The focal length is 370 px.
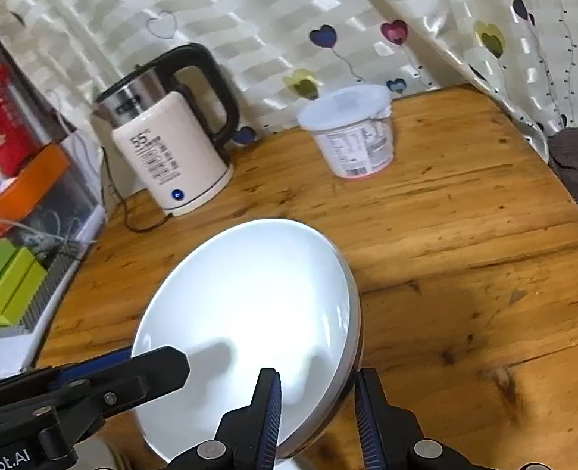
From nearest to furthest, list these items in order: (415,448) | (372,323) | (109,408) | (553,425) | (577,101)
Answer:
(415,448) → (109,408) → (553,425) → (372,323) → (577,101)

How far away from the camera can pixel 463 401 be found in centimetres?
21.0

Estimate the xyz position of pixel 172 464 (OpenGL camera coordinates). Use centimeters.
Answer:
(-2.7, -5.0, -6.7)

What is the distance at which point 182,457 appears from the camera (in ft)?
0.227

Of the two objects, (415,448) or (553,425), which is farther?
(553,425)

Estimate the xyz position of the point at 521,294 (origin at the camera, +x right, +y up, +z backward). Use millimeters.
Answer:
(185, -43, -247)

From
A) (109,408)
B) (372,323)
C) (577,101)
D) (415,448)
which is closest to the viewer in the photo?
(415,448)

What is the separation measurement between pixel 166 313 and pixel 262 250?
58 millimetres

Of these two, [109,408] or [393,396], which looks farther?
[393,396]

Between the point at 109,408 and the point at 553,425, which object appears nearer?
the point at 109,408

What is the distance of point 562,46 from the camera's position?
0.508m

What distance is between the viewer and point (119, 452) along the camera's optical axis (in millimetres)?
272

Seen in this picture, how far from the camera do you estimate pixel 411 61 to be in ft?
1.943

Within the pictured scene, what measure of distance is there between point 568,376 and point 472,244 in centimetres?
15.1

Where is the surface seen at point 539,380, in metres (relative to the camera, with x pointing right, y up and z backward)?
(0.172, -0.095, -0.193)

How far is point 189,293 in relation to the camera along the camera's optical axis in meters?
0.178

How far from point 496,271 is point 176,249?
413 millimetres

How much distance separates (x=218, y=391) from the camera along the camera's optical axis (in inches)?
6.40

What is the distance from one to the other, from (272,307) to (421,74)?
606 mm

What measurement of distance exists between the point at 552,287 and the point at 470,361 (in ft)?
0.318

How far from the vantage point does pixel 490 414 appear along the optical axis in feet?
0.639

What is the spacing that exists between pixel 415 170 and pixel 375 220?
0.095 m

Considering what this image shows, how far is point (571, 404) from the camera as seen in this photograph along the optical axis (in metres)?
0.169
